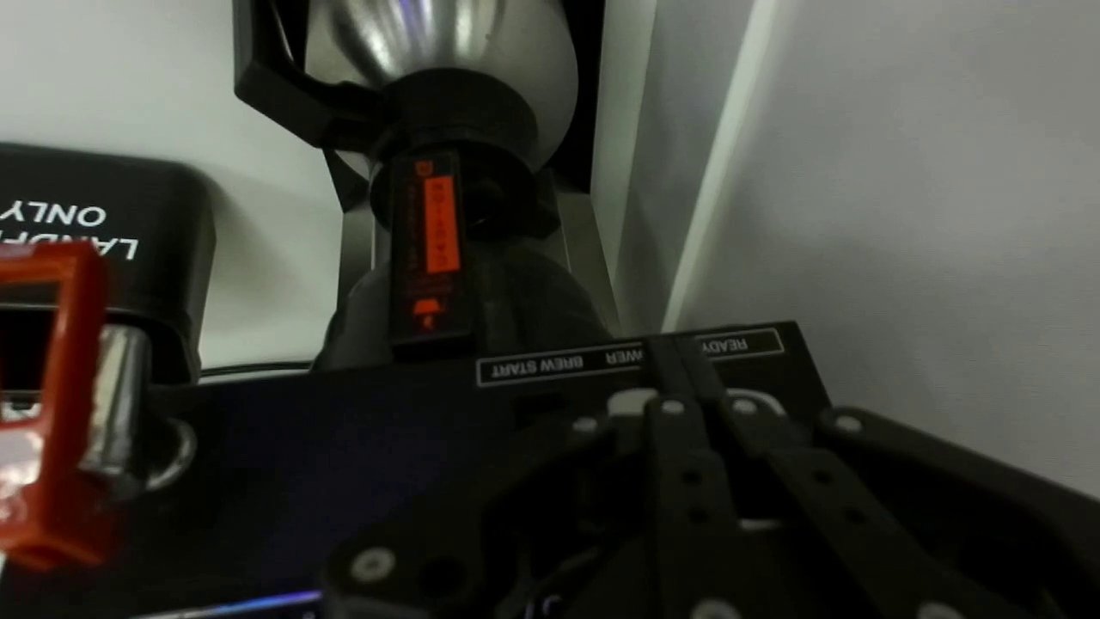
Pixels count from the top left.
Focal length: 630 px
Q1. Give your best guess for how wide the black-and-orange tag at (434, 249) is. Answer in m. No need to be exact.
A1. about 0.02m

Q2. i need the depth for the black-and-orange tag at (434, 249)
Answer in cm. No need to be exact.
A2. about 20cm

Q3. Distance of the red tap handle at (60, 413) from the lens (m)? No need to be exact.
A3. about 0.12m

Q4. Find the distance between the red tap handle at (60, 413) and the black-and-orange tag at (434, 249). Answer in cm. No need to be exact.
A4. about 11cm

